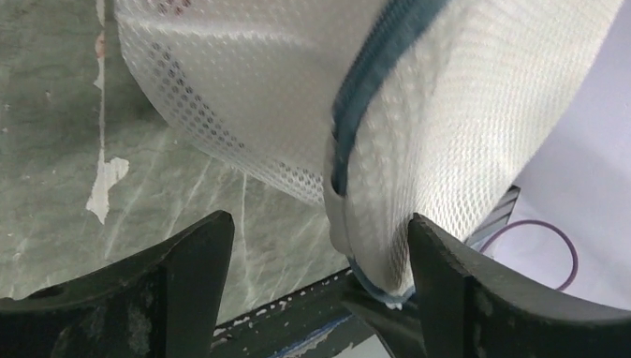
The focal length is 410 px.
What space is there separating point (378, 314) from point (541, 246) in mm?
627

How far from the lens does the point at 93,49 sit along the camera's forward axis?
0.534 ft

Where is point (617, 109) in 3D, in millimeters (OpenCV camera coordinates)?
(439, -101, 559)

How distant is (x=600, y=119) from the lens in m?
0.577

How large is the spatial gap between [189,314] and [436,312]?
6.5 centimetres

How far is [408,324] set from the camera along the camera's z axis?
16.3cm

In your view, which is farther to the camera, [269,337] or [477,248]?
[477,248]

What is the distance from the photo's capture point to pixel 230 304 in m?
0.287

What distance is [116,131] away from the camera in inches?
7.21

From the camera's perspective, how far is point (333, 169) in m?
0.109

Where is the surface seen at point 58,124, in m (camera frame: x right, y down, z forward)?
(-0.103, -0.022, 0.166)

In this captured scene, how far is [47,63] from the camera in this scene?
6.09 inches

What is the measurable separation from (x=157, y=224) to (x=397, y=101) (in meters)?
0.163

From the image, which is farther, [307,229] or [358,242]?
[307,229]

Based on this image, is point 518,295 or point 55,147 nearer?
point 518,295

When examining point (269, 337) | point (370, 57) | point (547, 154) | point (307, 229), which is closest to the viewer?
point (370, 57)

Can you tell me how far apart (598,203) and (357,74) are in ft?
2.171

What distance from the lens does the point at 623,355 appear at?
0.042m

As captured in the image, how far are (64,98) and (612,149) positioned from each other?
2.225 feet

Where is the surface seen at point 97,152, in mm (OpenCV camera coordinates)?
(-95, -12, 181)

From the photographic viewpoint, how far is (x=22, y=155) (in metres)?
0.163

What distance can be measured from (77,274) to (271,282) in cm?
14.0

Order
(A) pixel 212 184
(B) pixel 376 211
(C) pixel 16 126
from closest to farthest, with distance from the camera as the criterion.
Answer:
(B) pixel 376 211 → (C) pixel 16 126 → (A) pixel 212 184
